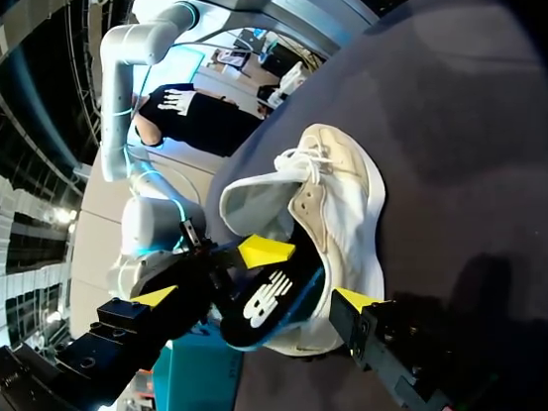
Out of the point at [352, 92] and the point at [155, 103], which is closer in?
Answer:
Pretty sure it's the point at [352, 92].
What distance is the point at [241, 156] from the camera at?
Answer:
Roughly 73.8 cm.
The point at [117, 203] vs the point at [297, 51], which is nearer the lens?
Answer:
Closer: the point at [117, 203]
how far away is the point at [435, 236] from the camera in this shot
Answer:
Somewhere near 15.0 cm.
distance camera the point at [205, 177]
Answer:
The depth is 221.2 cm.
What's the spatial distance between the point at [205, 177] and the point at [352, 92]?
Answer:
210.1 cm
